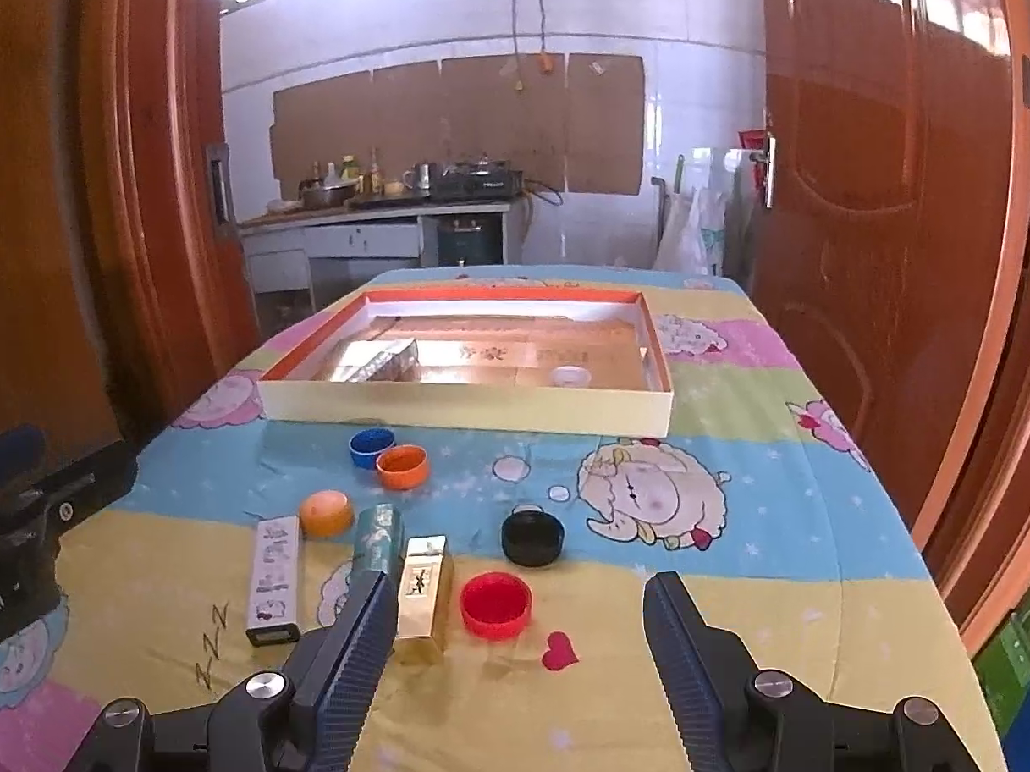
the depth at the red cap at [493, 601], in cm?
21.5cm

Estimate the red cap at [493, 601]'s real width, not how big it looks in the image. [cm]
3.0cm

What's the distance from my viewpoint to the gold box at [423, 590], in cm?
20.7cm

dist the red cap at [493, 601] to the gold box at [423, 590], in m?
0.030m

